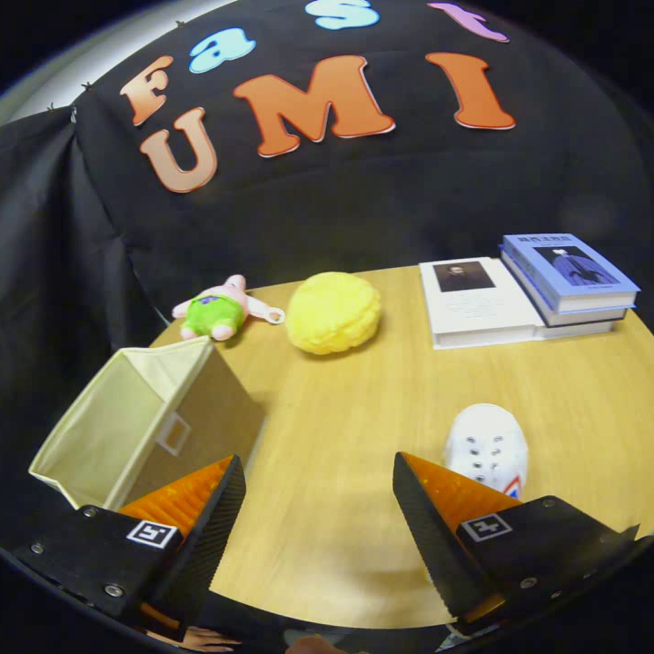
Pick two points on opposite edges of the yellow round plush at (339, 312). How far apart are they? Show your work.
Real size ≈ 15.1 cm
Opposite edges: (287, 312), (380, 312)
Size in pixels = 380 − 287 = 93 px
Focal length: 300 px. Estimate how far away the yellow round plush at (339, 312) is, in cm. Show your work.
Distance = focal length × real size / size in pixels = 300 × 15.1 / 93 = 48.7 cm
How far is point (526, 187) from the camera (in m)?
0.528
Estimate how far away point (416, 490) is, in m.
0.103
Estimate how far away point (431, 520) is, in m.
0.079
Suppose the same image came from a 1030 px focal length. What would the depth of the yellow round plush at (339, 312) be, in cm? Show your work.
Distance = focal length × real size / size in pixels = 1030 × 15.1 / 93 = 167.2 cm
